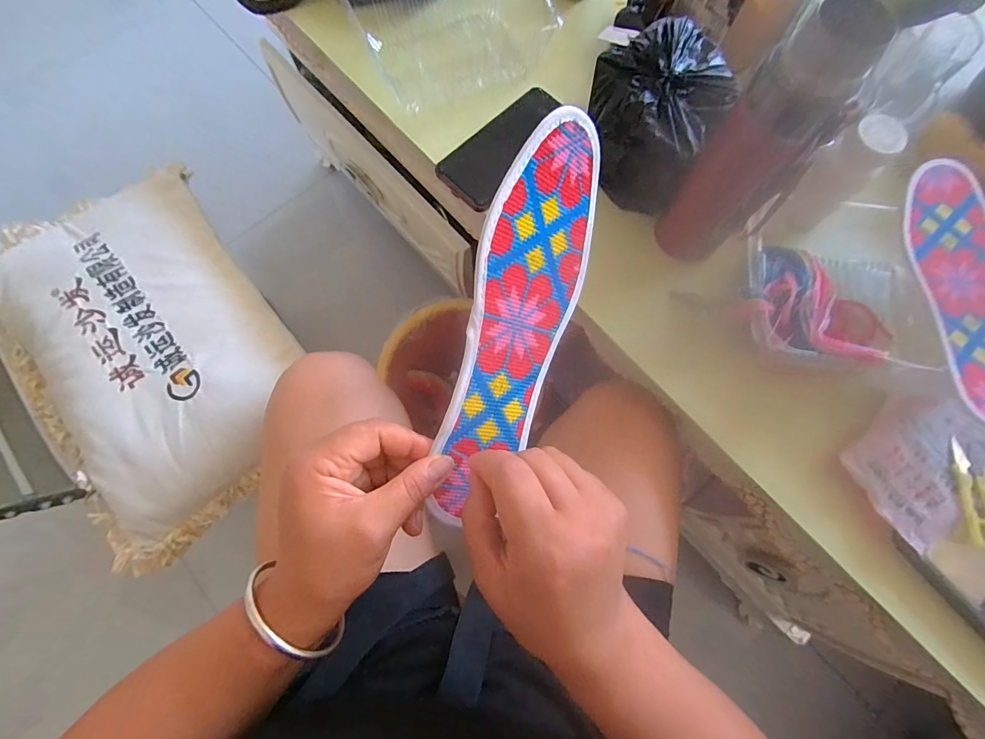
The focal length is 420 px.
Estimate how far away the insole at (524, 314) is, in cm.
25.4
